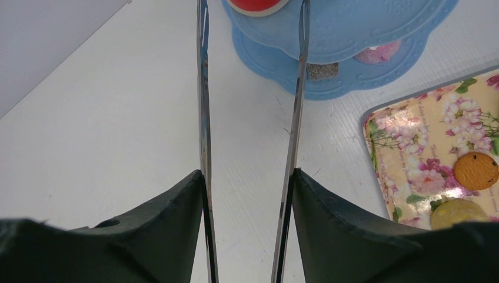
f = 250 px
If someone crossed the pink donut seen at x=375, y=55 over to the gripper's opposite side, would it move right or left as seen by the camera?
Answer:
left
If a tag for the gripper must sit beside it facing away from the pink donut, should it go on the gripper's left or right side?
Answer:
left
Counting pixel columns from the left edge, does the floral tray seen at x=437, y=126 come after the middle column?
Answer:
yes
